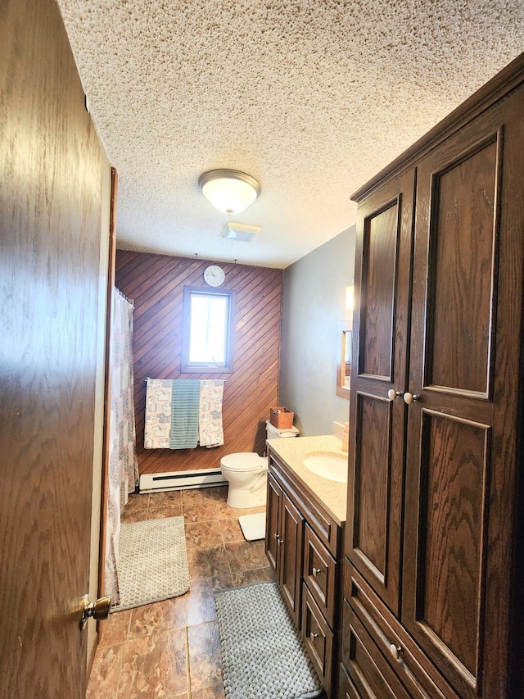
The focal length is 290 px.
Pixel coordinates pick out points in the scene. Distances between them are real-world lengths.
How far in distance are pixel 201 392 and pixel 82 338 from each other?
259cm

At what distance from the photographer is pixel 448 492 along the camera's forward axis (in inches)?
28.9

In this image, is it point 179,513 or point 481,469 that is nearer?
point 481,469

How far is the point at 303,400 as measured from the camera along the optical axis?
295 centimetres

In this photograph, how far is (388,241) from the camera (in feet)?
3.20

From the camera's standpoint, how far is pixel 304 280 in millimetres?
2992

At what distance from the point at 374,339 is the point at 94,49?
1.30m

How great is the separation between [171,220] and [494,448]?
2.35 metres

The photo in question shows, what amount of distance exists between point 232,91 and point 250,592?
2.58 m

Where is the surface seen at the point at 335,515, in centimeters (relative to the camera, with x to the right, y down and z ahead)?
(30, 68, 120)

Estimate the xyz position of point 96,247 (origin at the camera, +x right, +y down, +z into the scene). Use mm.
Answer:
(-448, -277, 794)

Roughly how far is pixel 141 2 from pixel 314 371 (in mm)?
2408

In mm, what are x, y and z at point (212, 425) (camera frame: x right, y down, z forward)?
(-539, 829, 3199)

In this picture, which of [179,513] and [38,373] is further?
[179,513]

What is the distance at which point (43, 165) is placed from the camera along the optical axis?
1.41 feet

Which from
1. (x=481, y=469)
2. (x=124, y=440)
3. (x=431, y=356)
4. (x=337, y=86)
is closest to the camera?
(x=481, y=469)

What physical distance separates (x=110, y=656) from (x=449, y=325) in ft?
7.02

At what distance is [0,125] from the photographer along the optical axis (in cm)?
32

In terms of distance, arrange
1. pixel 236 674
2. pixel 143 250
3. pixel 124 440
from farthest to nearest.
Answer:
pixel 143 250 > pixel 124 440 > pixel 236 674

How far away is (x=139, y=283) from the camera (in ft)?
10.1

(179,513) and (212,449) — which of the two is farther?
(212,449)

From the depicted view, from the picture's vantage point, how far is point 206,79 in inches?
40.1

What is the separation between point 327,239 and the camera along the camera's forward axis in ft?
8.32
